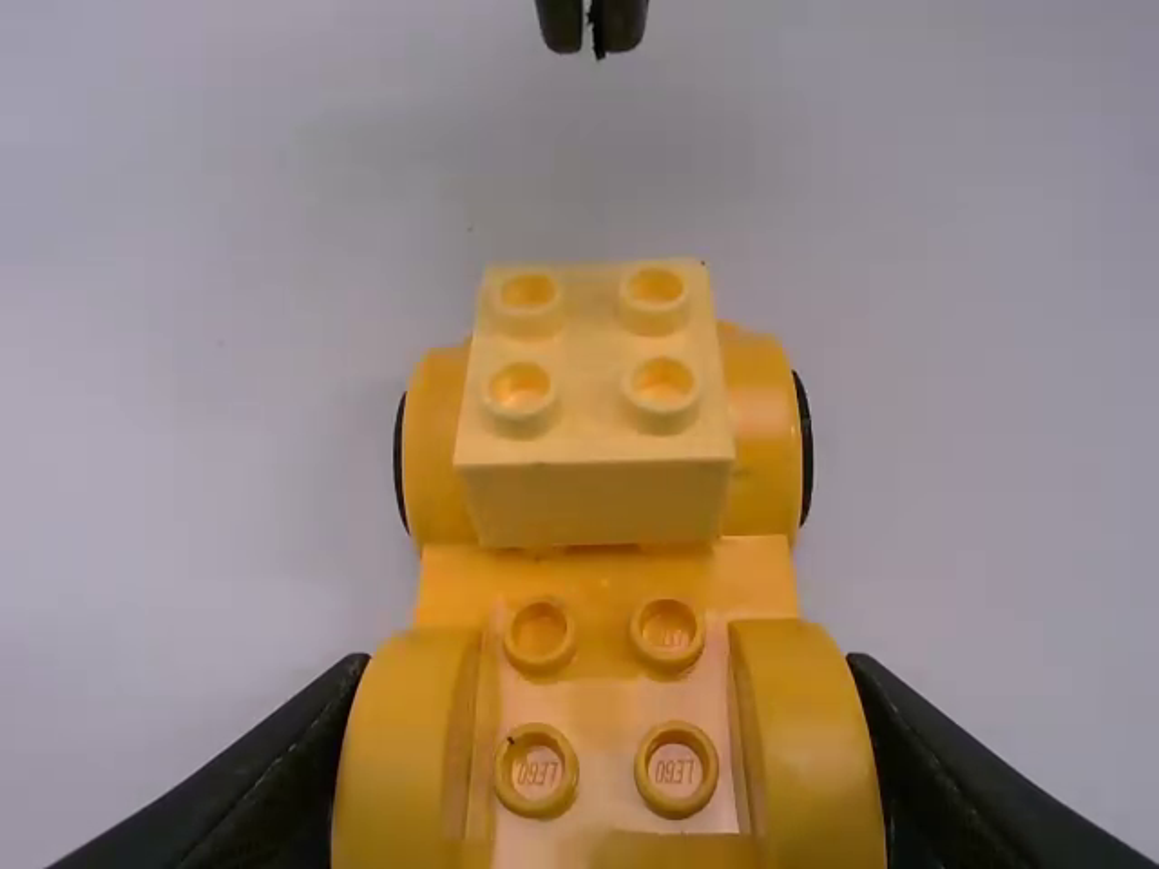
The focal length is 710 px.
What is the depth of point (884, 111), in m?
0.189
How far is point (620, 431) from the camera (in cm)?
8.3
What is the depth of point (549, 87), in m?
0.207
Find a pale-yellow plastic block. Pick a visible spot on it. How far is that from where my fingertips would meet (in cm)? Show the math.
Where the fingertips would meet: at (598, 697), depth ≈ 9.5 cm
Pale-yellow plastic block: at (593, 439), depth ≈ 8.2 cm
Ahead = object depth - fingertip depth = 8.2 - 9.5 = -1.3 cm
Right of the fingertips ≈ -0.1 cm
Down from the fingertips ≈ -3.5 cm
Straight-line distance = √(ahead² + right² + down²) = √((-1.3)² + (-0.1)² + (-3.5)²) = 3.7 cm
